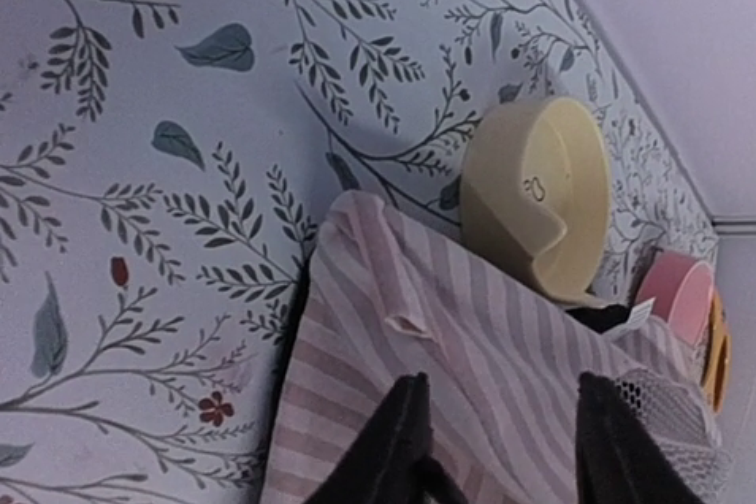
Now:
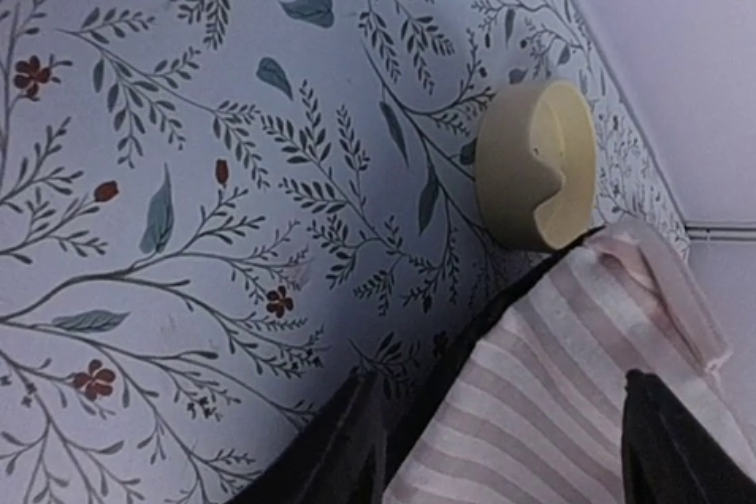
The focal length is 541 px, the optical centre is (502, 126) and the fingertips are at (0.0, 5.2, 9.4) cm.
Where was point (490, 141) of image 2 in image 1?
[476, 179]
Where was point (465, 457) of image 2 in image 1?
out of view
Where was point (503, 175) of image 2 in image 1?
[492, 220]
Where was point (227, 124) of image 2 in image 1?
[119, 213]
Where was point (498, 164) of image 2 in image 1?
[486, 206]
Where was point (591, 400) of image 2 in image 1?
out of view
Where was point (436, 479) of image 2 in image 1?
out of view
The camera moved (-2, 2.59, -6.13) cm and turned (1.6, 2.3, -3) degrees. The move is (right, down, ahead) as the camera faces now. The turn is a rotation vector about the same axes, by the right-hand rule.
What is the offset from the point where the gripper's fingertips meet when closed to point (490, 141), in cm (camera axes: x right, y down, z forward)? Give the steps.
Same point in image 1: (476, 179)
Lens distortion: small
With the camera's turn undone = (476, 179) rotated by (-1.6, -2.3, 3) degrees = (451, 192)
Parallax in y = 192 - 141 = 51 px
Pixels from centre = 192 - 126 = 66 px
Depth = (focal length * move down - pixels from centre * move ahead) / parallax = (541 * 2.59 - 66 * (-6.13)) / 51 = (1401.19 - (-404.58)) / 51 = 1805.77 / 51 = 35.4 cm
Right of the camera = (x - centre x) * depth / focal length = (490 - 502) * 35.4 / 541 = -0.8 cm
Down from the camera = (y - centre y) * depth / focal length = (141 - 126) * 35.4 / 541 = 1.0 cm
From the fingertips = (right, down, depth) - fingertips = (-0.8, 1.0, 35.4) - (0.0, 5.2, 9.4) = (-0.8, -4.2, 26.0) cm
Between the fingers? no
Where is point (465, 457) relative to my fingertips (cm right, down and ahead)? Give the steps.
Same point in image 1: out of view, so can't triangulate
Estimated depth ≈ 16.2 cm
Right of the camera ≈ -1.3 cm
Down from the camera ≈ 11.4 cm
From the fingertips = (right, down, depth) - fingertips = (-1.3, 11.4, 16.2) - (0.0, 5.2, 9.4) = (-1.3, 6.2, 6.8) cm
Between the fingers? no
